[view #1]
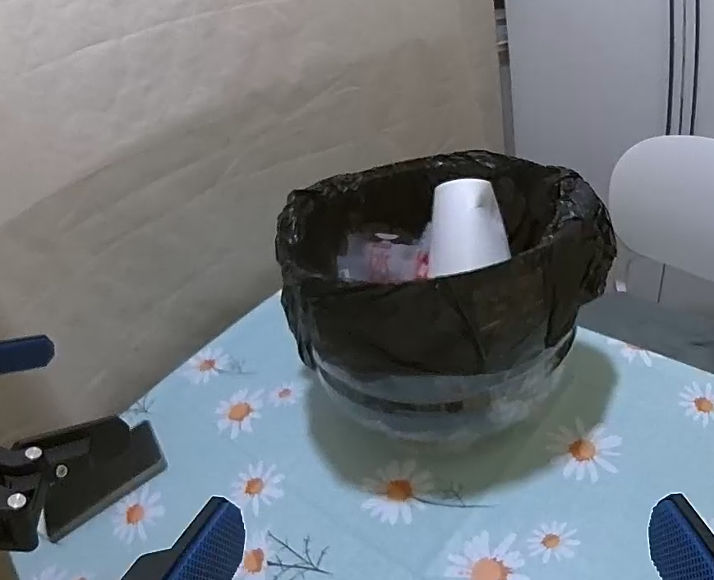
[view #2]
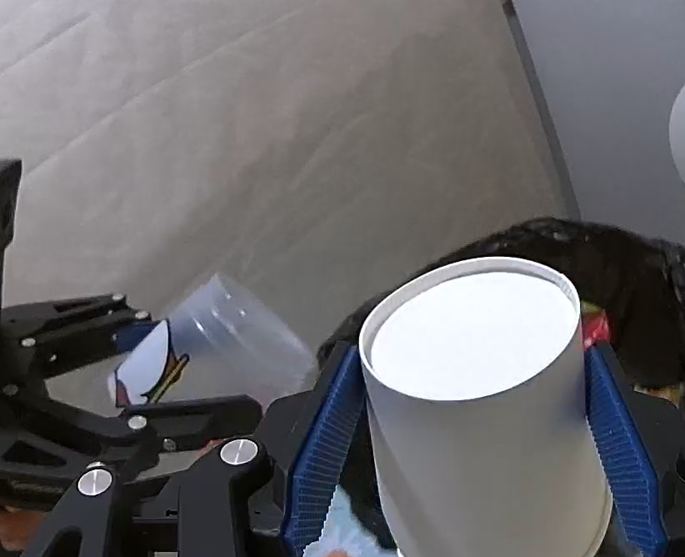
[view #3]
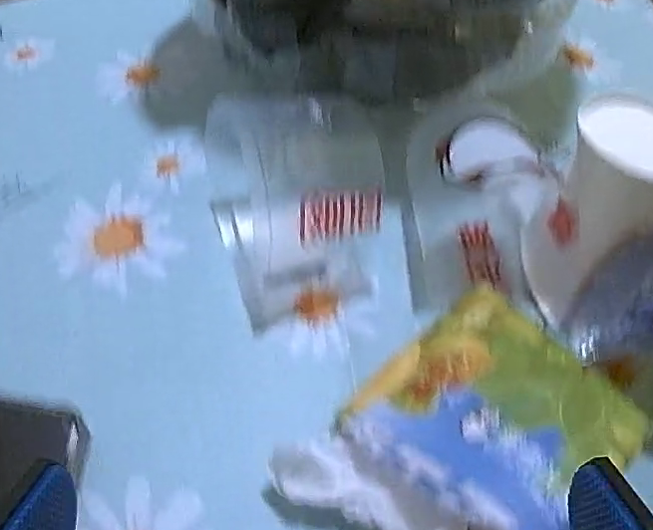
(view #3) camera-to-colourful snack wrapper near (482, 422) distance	18.6 centimeters
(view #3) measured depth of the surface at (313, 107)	24.2 centimeters
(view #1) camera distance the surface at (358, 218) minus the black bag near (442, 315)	19.1 centimeters
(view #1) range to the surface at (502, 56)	132.8 centimeters
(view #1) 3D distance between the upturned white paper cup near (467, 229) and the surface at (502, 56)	114.9 centimeters
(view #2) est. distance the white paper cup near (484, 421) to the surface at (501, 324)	2.3 centimeters
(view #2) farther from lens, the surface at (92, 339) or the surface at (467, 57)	the surface at (467, 57)
